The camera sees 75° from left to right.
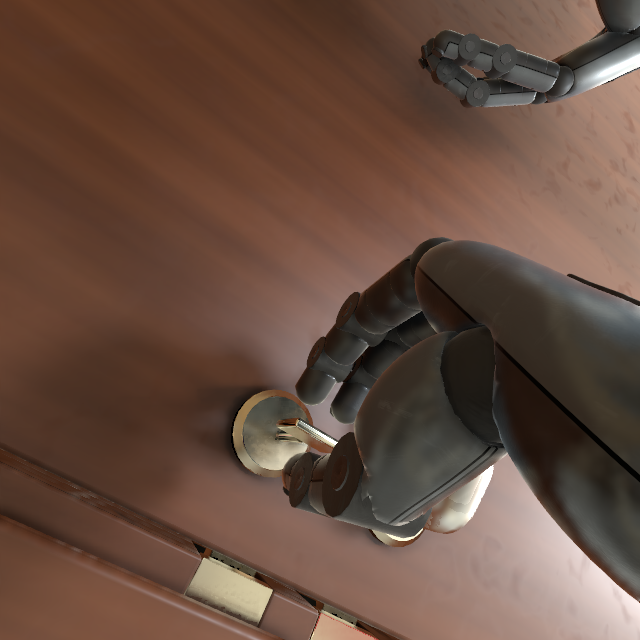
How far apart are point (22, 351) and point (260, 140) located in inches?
7.22

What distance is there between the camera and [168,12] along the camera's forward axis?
26.8 centimetres

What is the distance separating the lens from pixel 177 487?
0.671ft

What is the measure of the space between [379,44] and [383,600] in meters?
0.400

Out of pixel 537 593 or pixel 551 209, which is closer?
pixel 537 593

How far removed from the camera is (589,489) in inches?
2.24

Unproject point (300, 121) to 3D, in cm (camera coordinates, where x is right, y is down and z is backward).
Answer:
(-1.4, -13.8, -29.1)

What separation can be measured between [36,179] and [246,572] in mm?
230

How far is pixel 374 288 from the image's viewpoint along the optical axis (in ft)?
0.506

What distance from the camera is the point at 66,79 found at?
9.07 inches

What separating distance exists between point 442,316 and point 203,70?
0.252m

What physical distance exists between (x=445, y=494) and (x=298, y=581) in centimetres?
16.0

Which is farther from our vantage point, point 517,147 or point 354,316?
point 517,147

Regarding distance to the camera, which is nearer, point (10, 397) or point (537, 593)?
point (10, 397)

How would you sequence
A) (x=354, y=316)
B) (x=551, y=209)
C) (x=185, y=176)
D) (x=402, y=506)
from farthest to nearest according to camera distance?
1. (x=551, y=209)
2. (x=185, y=176)
3. (x=354, y=316)
4. (x=402, y=506)

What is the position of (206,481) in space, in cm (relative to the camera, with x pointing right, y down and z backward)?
(-5.7, 8.1, -21.1)

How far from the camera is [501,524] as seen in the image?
0.279 m

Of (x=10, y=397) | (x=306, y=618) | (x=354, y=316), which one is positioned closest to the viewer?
(x=354, y=316)

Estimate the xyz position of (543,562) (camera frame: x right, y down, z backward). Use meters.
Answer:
(0.153, 0.166, -0.286)

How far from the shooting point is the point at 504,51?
11.07 inches

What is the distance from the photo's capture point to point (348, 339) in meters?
0.171

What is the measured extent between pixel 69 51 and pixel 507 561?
40.8cm

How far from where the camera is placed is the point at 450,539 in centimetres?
26.0
